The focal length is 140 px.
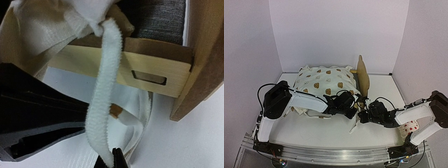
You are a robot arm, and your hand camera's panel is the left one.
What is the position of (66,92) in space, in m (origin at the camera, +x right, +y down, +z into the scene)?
(-0.064, 0.013, 0.194)

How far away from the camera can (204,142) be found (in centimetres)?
11.7

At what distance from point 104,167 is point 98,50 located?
0.061 meters

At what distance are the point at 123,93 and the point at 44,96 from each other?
106 mm

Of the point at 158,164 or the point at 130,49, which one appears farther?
the point at 158,164

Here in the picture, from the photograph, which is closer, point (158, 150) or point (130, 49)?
point (130, 49)

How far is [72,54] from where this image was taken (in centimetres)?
8.7

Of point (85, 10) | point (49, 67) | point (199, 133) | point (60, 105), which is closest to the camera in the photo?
point (85, 10)

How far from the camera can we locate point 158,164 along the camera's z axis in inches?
4.91

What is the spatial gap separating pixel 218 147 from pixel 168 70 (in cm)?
12.2

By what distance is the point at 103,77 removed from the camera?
61 mm

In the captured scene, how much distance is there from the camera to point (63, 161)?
156 mm

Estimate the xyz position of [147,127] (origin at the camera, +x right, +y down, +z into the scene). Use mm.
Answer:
(39, 47, 144)

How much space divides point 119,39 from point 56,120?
0.054 metres

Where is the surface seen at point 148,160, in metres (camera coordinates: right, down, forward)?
(0.038, 0.081, 0.130)

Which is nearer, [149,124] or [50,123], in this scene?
[50,123]

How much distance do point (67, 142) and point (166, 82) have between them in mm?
147

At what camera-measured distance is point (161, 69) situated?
0.214 ft

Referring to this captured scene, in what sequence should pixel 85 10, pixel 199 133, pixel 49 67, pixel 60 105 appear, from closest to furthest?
pixel 85 10 < pixel 60 105 < pixel 199 133 < pixel 49 67

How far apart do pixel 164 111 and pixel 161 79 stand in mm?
83

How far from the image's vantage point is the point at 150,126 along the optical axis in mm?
143

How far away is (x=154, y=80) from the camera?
0.257 feet

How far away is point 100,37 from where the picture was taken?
7.1 centimetres
